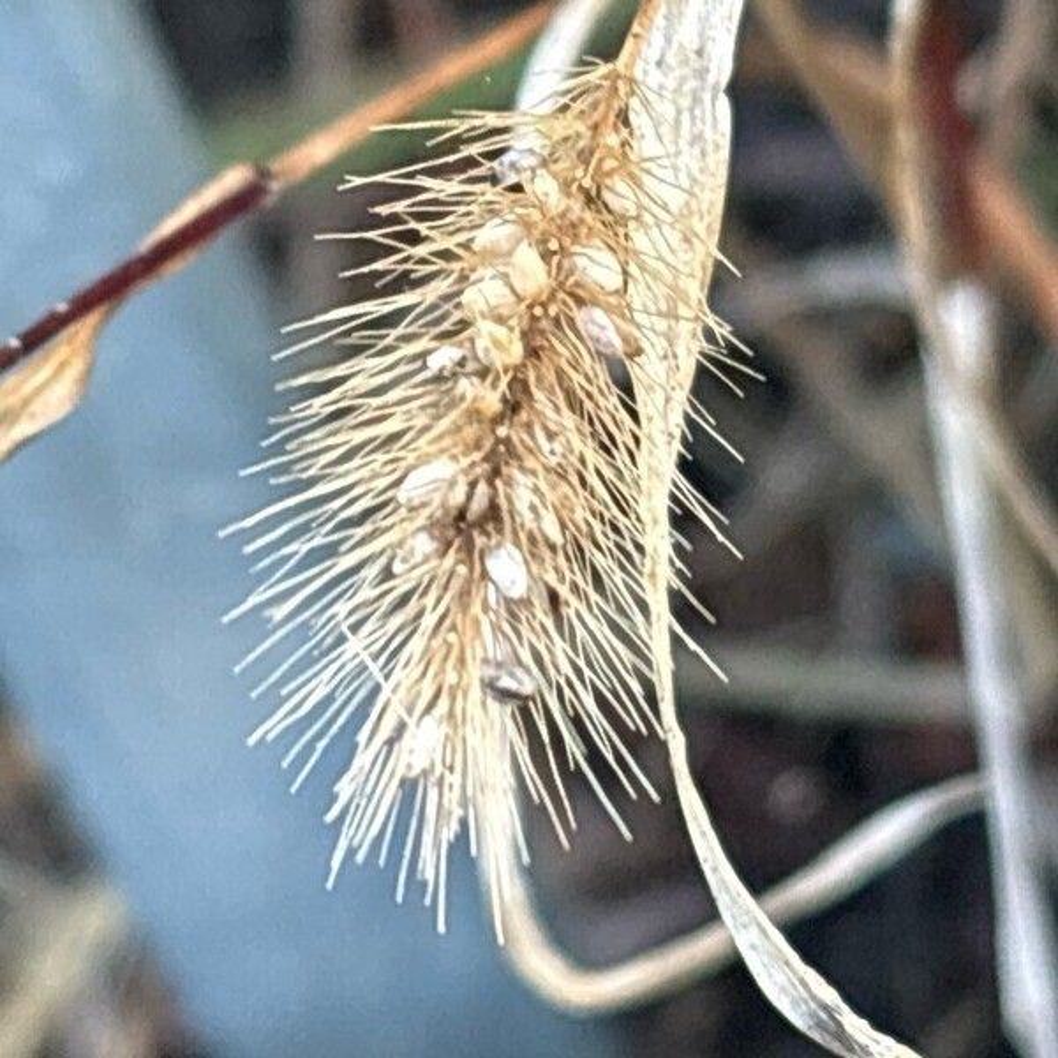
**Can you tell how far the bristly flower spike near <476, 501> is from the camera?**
~100 millimeters

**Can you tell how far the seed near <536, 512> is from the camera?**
~100 millimeters

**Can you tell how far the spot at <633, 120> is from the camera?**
~104 millimeters

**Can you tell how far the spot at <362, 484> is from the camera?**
~103 millimeters

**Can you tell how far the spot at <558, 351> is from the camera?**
~101 millimeters

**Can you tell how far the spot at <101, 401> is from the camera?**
~150 millimeters

